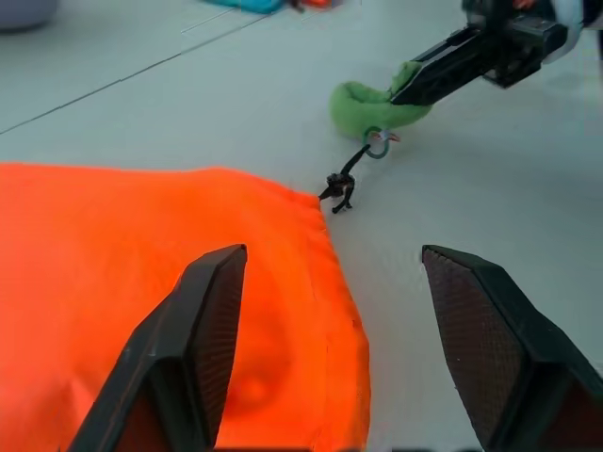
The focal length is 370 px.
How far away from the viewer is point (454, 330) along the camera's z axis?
0.09 metres

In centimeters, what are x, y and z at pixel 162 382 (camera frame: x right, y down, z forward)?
(-2.2, 2.5, 6.0)

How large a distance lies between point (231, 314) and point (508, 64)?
0.23 m

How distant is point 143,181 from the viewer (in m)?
0.19

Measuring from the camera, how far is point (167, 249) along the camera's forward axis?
16.4cm

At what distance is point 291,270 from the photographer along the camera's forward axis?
16.4 cm

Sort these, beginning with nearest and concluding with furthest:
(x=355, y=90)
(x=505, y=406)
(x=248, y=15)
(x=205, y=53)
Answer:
(x=505, y=406), (x=355, y=90), (x=205, y=53), (x=248, y=15)

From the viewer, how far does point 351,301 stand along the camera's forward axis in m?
0.16

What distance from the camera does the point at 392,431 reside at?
0.14 metres

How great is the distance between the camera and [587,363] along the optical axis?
2.32 inches

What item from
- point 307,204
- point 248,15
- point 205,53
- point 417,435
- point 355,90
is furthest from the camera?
point 248,15

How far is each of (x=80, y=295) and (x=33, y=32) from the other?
35.2 cm

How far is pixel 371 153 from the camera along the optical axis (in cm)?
25.3

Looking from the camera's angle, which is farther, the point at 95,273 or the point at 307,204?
the point at 307,204

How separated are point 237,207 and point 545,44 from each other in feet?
0.62

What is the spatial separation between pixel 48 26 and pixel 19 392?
393 millimetres

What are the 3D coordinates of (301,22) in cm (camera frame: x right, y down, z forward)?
(0.1, -25.1, 44.8)

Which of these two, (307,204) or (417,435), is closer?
(417,435)

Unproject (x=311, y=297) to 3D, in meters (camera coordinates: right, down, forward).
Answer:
(0.004, 0.029, 0.156)

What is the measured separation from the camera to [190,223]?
0.18 metres

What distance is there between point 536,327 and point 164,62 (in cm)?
36.2

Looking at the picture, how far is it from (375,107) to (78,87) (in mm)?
236
